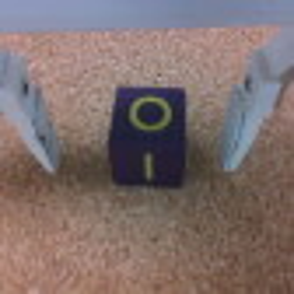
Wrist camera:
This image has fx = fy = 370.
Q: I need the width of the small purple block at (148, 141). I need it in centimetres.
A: roughly 3.2cm
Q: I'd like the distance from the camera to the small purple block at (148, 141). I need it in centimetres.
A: roughly 16.0cm
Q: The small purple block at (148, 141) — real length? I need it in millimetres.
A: roughly 45mm
